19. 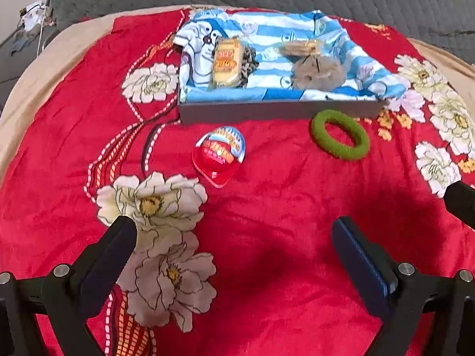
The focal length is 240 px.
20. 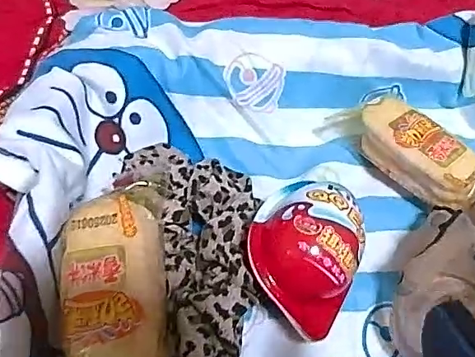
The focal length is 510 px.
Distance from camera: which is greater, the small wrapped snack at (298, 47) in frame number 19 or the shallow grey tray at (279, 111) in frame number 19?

the small wrapped snack

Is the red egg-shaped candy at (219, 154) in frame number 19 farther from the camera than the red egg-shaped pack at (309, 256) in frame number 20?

yes

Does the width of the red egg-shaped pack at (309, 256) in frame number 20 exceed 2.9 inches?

no

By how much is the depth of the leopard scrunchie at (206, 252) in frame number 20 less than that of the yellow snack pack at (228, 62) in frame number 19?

4.4 inches

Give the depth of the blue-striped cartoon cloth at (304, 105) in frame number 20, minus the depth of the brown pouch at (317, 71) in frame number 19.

-1.8 inches

